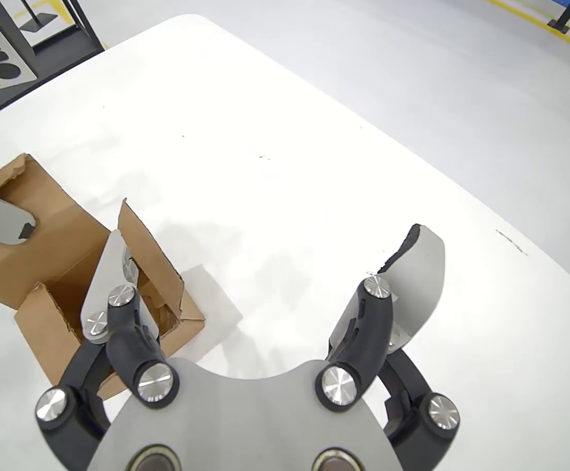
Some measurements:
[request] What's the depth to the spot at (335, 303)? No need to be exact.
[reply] 239 mm
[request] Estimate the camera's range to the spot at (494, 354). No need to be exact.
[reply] 226 mm
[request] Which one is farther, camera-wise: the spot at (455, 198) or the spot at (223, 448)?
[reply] The spot at (455, 198)
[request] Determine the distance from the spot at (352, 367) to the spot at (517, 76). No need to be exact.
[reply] 2003 mm
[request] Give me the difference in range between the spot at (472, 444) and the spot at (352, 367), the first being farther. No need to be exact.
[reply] 136 mm
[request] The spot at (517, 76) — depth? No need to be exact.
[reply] 1339 mm
